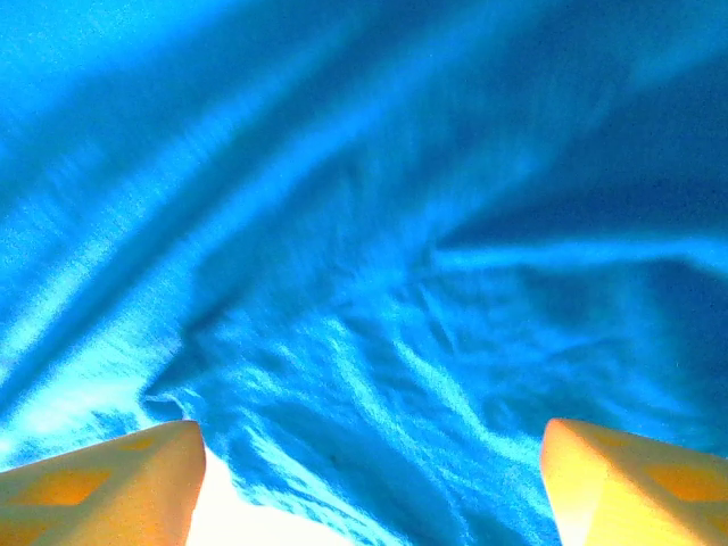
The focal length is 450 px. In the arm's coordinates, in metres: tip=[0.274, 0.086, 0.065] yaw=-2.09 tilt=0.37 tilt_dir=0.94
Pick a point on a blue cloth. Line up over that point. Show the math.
Blue cloth: at (370, 238)
Going straight down, the gripper lands at: (429, 329)
Gap right in the picture: about -0.018 m
Gap up in the picture: about 0.028 m
Picture right, in the arm's axes = (cos(yaw), sin(yaw)) = (cos(-2.09), sin(-2.09)) = (-0.496, -0.868)
Picture up, in the arm's axes = (-sin(yaw), cos(yaw)) = (0.868, -0.496)
Move = gap right * picture right + gap up * picture up = -0.018 * (-0.496, -0.868) + 0.028 * (0.868, -0.496) = (0.033, 0.002) m
New position = tip + move = (0.274, 0.086) + (0.033, 0.002) = (0.307, 0.088) m
Length of the move = sqrt(0.033^2 + 0.002^2) = 0.033 m
Lined up already (within 0.02 m)? 0.033 >= 0.02, so no
